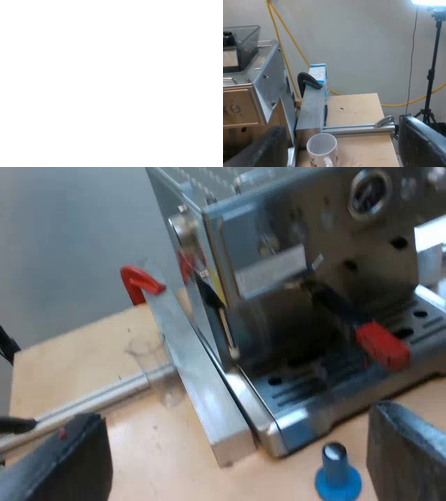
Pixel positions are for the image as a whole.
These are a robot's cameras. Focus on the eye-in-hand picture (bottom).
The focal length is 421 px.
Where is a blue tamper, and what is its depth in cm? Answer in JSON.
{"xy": [336, 473], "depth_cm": 43.8}
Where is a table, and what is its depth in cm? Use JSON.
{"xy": [84, 369], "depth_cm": 74.5}
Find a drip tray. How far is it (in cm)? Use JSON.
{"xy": [313, 389], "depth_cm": 51.9}
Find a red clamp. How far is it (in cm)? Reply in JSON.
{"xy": [140, 282], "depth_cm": 81.4}
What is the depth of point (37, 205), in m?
0.968
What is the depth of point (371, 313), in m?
0.600
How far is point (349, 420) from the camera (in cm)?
53.8
